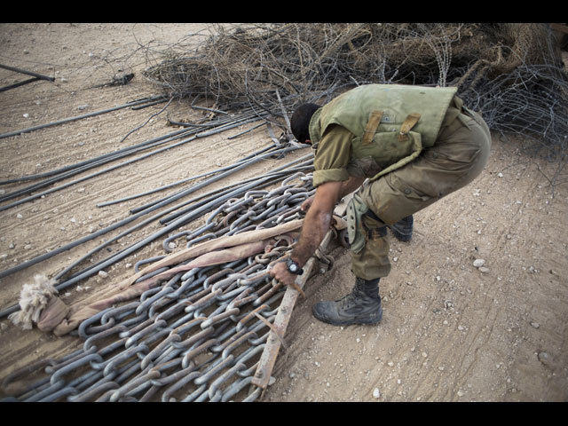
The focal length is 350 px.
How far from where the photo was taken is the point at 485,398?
2.35 metres

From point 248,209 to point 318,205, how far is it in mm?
1301

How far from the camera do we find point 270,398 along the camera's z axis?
7.63 feet

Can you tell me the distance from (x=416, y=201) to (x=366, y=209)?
33 centimetres

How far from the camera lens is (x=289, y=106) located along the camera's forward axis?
536 centimetres

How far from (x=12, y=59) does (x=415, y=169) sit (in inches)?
323

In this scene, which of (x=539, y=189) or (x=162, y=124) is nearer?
(x=539, y=189)

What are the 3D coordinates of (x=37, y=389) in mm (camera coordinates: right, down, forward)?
(-1454, 1040, 2084)

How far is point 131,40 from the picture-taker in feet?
26.7

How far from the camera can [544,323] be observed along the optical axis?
9.21ft

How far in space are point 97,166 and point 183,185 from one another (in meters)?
1.18

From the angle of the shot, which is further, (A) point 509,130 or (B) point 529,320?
(A) point 509,130

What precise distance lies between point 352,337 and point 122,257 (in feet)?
6.91

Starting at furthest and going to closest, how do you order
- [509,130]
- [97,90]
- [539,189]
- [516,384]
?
[97,90] > [509,130] > [539,189] > [516,384]

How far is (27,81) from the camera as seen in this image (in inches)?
226

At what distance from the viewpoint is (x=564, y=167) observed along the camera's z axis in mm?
4480

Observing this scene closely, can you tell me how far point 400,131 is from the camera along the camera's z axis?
221 cm

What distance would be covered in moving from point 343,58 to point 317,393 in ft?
18.1

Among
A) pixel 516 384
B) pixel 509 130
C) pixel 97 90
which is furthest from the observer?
pixel 97 90

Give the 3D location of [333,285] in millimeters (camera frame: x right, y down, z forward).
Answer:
(423, 622, 3033)

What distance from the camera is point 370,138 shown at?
223cm

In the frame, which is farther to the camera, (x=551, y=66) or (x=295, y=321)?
(x=551, y=66)

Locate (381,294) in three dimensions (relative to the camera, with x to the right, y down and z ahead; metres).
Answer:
(0.83, 0.69, 3.00)
